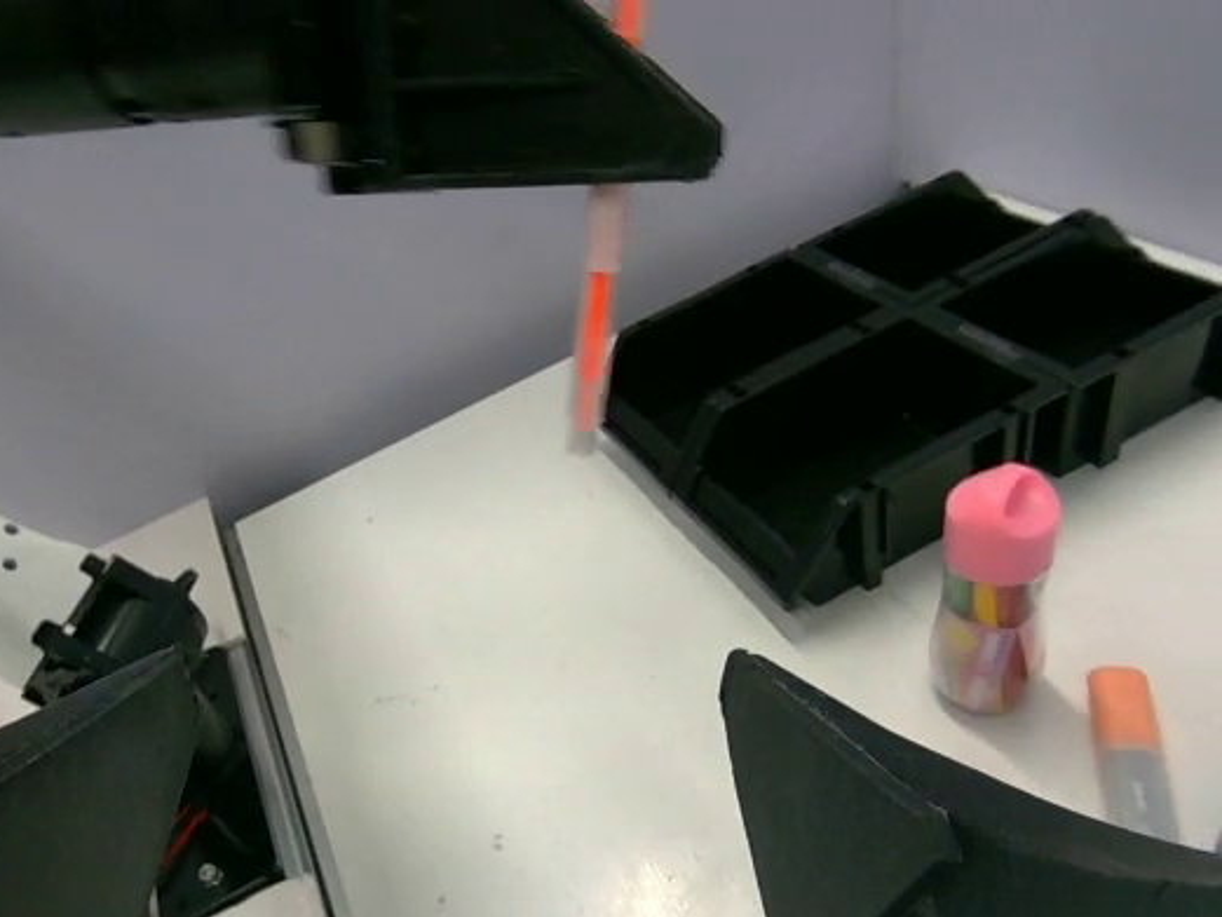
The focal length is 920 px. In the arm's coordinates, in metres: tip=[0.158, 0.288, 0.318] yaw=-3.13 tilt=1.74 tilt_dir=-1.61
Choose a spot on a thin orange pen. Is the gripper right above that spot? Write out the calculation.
Thin orange pen: at (608, 198)
Where the gripper would land: below the image
Gap right in the image ≈ 0.042 m
Gap up in the image ≈ 0.142 m
Image right, in the arm's axes = (cos(yaw), sin(yaw)) = (cos(-3.13), sin(-3.13)) = (-1.000, -0.012)
Image up, in the arm's axes = (-sin(yaw), cos(yaw)) = (0.012, -1.000)
Move = gap right × image right + gap up × image up = 0.042 × (-1.000, -0.012) + 0.142 × (0.012, -1.000) = (-0.040, -0.143) m
Goal = tip + move = (0.158, 0.288) + (-0.040, -0.143) = (0.118, 0.145) m
Distance to move = √((-0.040)² + (-0.143)²) = 0.148 m
Lined up (within 0.02 m)? 0.148 ≥ 0.02, so no
